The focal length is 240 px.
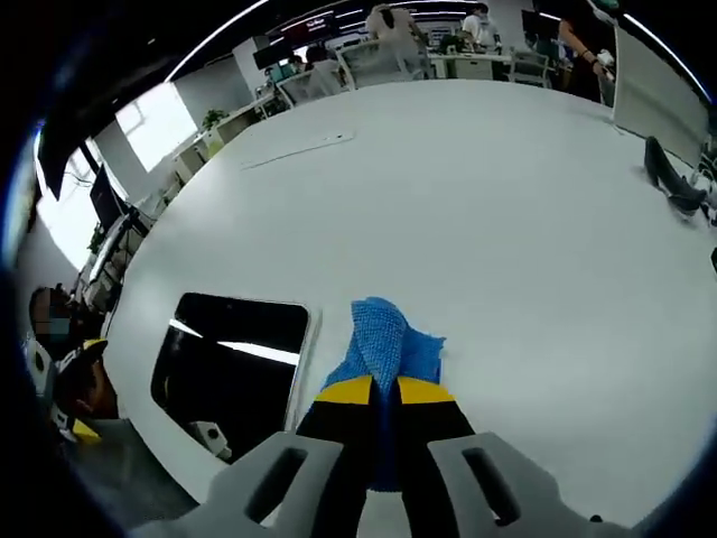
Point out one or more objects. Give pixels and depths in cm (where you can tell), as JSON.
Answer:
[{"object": "blue cleaning cloth", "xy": [387, 339], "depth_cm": 11.0}, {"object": "mirror", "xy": [230, 364]}]

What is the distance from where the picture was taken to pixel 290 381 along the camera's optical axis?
5.96 inches

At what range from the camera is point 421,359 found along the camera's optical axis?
0.366ft

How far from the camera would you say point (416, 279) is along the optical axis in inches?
7.27

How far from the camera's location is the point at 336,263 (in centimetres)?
21.4

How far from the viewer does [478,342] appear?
0.144 metres

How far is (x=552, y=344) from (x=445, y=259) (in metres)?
0.112

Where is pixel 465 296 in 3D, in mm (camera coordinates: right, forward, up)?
(71, 166, -18)

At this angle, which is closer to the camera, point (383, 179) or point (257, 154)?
point (383, 179)

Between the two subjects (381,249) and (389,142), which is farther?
(389,142)

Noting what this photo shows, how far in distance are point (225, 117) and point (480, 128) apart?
4.673 meters

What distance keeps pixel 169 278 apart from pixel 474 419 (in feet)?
1.491

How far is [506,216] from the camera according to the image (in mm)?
201

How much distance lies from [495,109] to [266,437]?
0.657 metres

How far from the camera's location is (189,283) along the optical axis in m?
0.266

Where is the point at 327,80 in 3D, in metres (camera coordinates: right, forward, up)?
(-0.356, 1.458, 1.606)

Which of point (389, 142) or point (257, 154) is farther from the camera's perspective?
point (257, 154)

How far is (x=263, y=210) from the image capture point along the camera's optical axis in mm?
314
